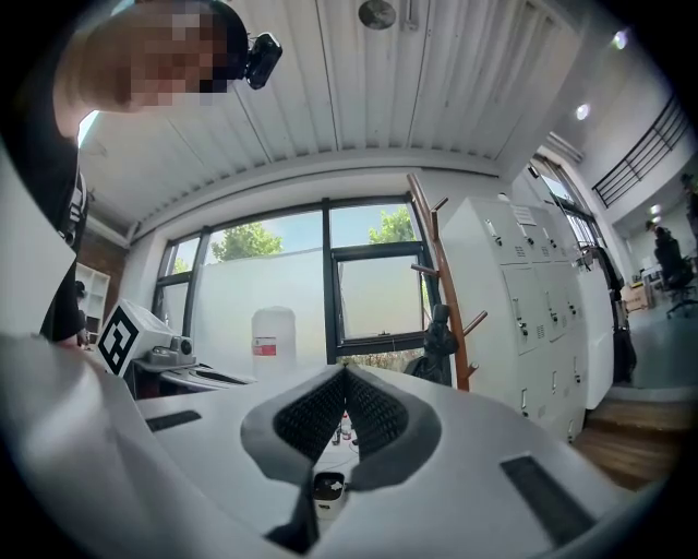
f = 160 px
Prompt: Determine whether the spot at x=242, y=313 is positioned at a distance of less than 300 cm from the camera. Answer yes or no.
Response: yes

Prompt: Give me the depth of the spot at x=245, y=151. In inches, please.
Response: 48.3 in

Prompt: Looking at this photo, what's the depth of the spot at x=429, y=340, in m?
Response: 0.367 m

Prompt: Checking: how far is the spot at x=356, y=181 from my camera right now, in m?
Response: 1.475 m

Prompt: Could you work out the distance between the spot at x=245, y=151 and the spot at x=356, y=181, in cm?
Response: 116.8 cm

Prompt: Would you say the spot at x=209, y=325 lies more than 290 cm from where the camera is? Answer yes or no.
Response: no

